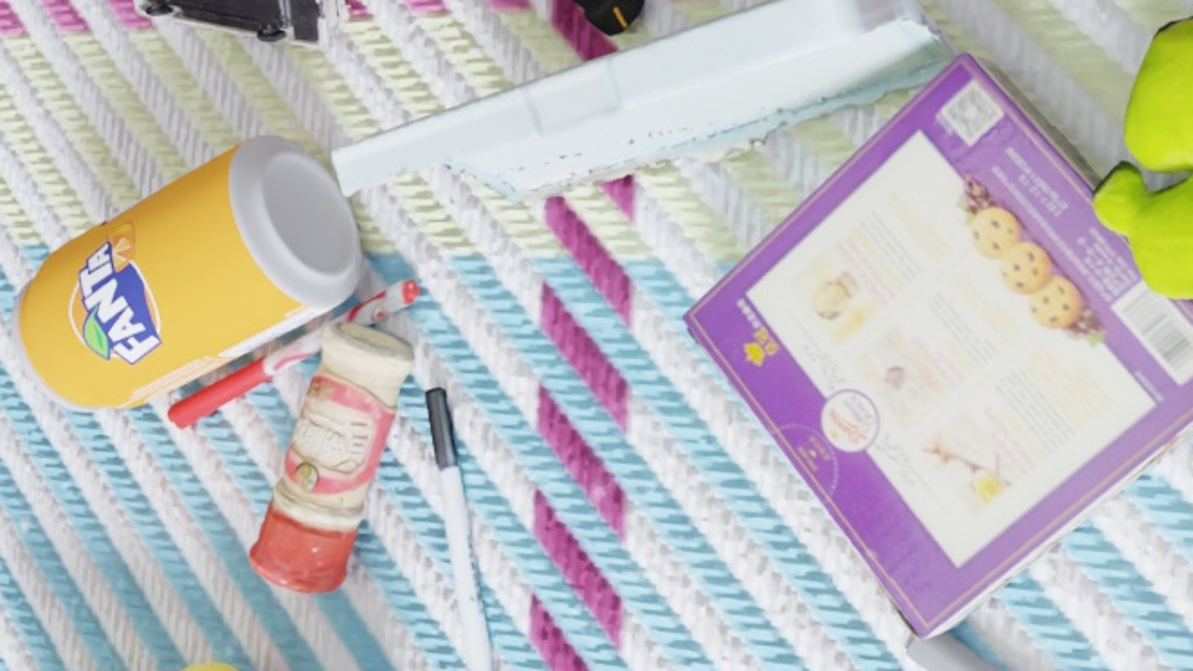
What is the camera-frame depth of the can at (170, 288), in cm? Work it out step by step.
Opposite edges: (26, 357), (346, 197)
True size across the view ~ 15.4 cm
Size in the image = sqrt((346 - 26)**2 + (357 - 197)**2) = 358 px
Focal length ~ 1650 px
Depth = focal length * true size / size in the image = 1650 * 15.4 / 358 = 71.0 cm
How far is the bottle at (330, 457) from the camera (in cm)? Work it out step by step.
Opposite edges: (373, 327), (286, 589)
True size across the view ~ 11.5 cm
Size in the image = sqrt((373 - 286)**2 + (589 - 327)**2) = 276 px
Depth = focal length * true size / size in the image = 1650 * 11.5 / 276 = 68.8 cm
